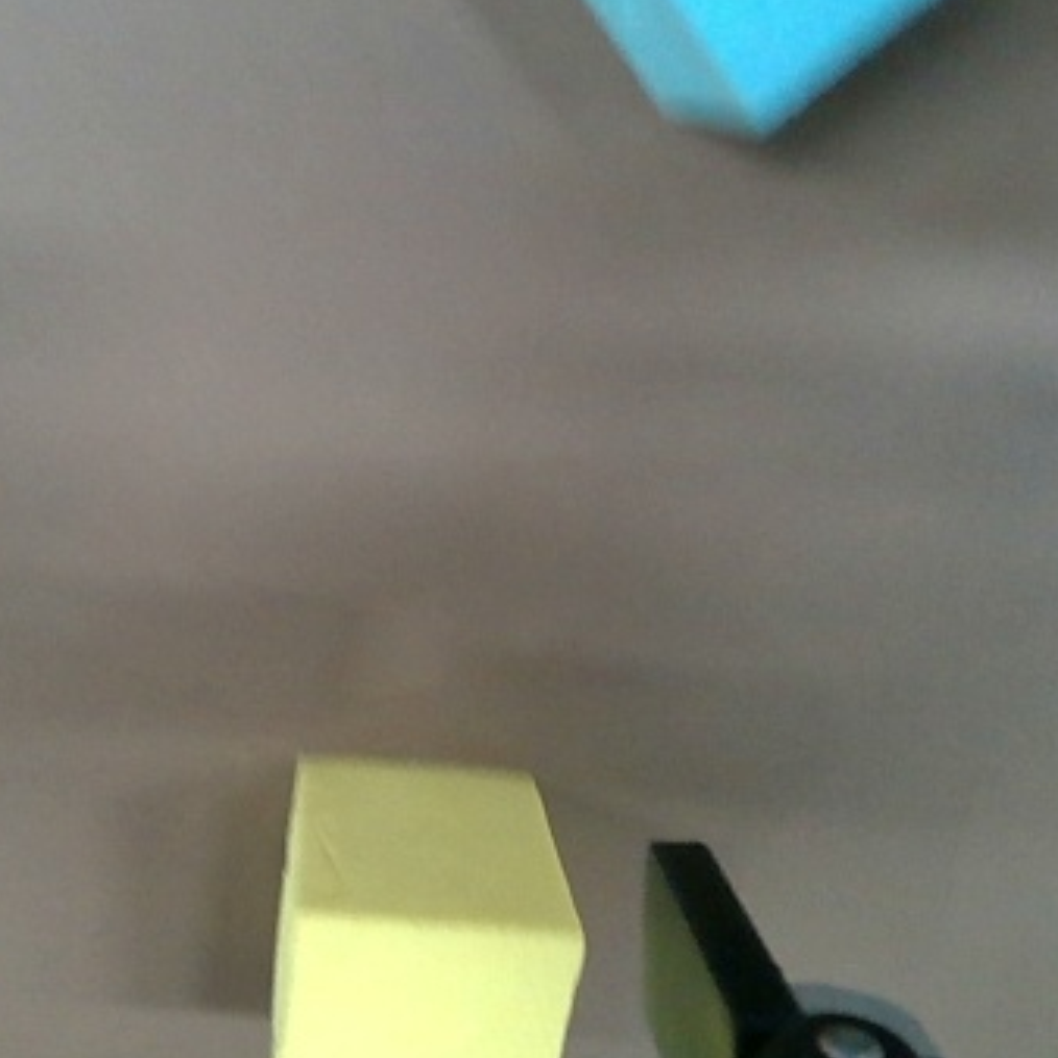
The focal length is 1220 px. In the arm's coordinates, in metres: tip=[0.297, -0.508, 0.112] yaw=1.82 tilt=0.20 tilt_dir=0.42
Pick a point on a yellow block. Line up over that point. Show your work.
Yellow block: at (421, 959)
Going straight down, the gripper lands at: (302, 570)
Offset right in the image: about 0.023 m
Offset up in the image: about -0.060 m
Image right, in the arm's axes = (cos(yaw), sin(yaw)) = (cos(1.82), sin(1.82)) = (-0.247, 0.969)
Image up, in the arm's axes = (-sin(yaw), cos(yaw)) = (-0.969, -0.247)
Move = offset right * image right + offset up * image up = 0.023 * (-0.247, 0.969) + (-0.060) * (-0.969, -0.247) = (0.052, 0.037) m
New position = tip + move = (0.297, -0.508) + (0.052, 0.037) = (0.349, -0.471) m
Distance to move = sqrt(0.052^2 + 0.037^2) = 0.064 m
Lined up to begin with (within 0.02 m)? 0.064 >= 0.02, so no
